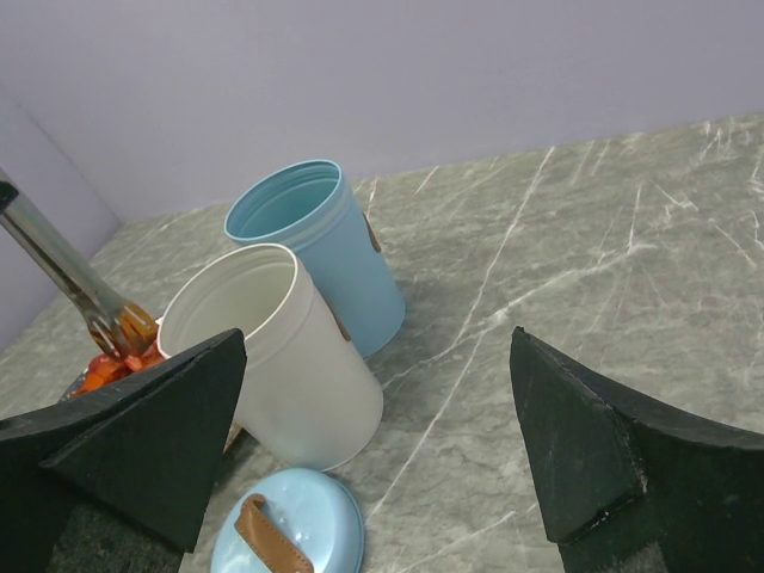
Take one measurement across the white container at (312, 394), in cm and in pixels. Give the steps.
True size: about 18.4 cm
Opposite edges: (195, 275), (372, 435)
Size in pixels = sqrt((372 - 195)^2 + (435 - 275)^2) = 239 px
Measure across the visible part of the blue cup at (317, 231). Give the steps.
True size: about 17.9 cm
Opposite edges: (261, 182), (405, 309)
Size in pixels = sqrt((405 - 261)^2 + (309 - 182)^2) = 192 px
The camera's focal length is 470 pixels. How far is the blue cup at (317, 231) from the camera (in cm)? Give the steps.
Depth = focal length * true size / size in pixels = 470 * 17.9 / 192 = 43.8 cm
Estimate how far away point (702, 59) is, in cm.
47.4
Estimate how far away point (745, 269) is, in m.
0.366
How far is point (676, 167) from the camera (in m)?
0.474
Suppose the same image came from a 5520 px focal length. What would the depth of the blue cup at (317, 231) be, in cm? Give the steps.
Depth = focal length * true size / size in pixels = 5520 * 17.9 / 192 = 514.6 cm
